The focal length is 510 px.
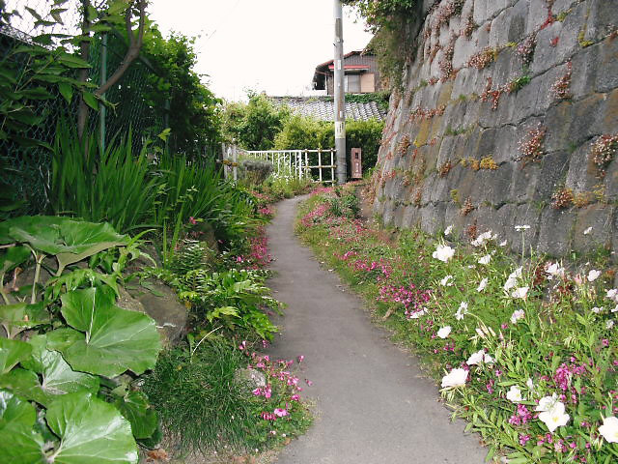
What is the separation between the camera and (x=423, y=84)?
7906 millimetres

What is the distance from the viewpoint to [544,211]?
13.7 feet

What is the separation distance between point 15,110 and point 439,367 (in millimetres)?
2971

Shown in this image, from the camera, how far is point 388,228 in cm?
768

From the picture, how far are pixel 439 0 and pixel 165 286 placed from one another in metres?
6.15

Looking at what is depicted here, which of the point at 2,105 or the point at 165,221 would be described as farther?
the point at 165,221

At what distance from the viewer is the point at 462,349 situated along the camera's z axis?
3402 mm

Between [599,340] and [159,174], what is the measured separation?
3510mm

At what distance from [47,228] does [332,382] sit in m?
2.07

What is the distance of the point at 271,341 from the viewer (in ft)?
13.2

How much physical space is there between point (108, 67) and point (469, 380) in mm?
3710

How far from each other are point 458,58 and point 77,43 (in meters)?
4.82

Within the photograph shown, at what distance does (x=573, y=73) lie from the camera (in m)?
4.16

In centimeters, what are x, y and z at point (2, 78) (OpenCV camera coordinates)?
(-147, -74, 246)

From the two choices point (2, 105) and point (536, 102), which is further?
point (536, 102)

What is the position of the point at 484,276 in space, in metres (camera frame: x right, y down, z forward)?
(1.39, 0.35, 4.04)

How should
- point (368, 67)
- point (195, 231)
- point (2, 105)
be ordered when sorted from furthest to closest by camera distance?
point (368, 67)
point (195, 231)
point (2, 105)

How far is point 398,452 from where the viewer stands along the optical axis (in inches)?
106

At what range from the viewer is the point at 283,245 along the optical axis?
8.52m

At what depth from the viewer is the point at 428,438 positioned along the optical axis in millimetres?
2830

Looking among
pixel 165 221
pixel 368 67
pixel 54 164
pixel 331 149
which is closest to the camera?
pixel 54 164

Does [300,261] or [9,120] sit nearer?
[9,120]

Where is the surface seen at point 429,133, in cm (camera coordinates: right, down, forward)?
(166, -135, 704)
